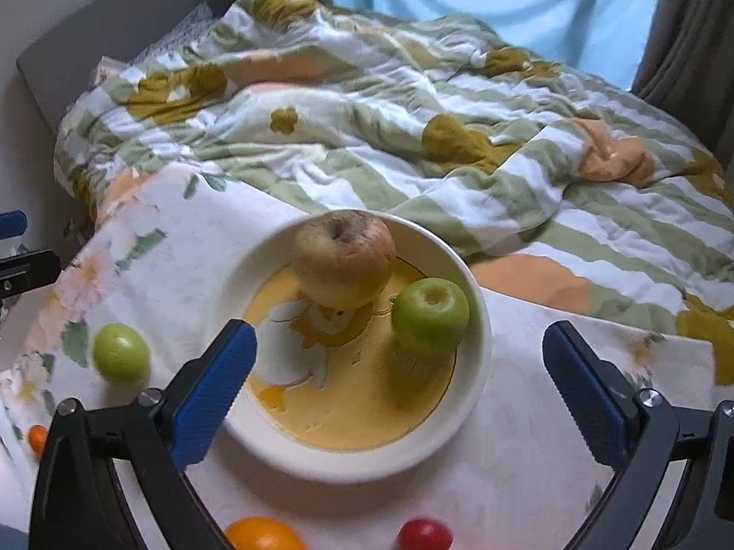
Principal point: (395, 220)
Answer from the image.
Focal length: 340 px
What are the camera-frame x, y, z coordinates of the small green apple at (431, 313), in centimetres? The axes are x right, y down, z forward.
(2.1, 5.1, 20.1)
